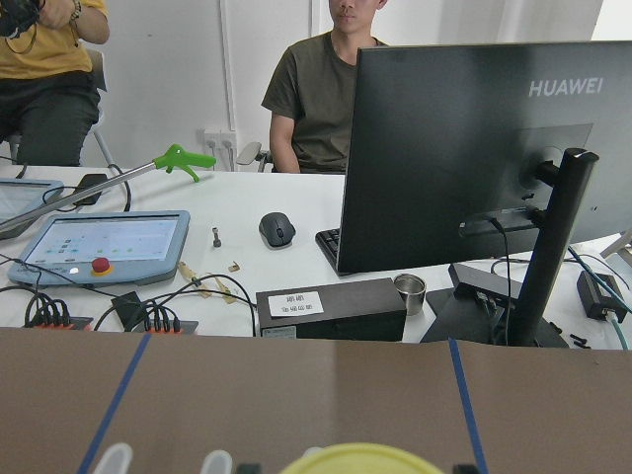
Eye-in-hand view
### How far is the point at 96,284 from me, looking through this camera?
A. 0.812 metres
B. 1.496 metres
A

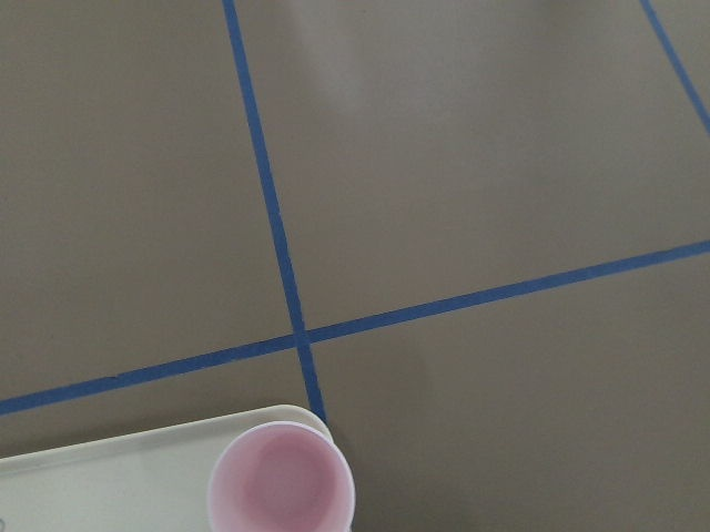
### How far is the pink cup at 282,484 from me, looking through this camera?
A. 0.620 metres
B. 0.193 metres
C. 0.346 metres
C

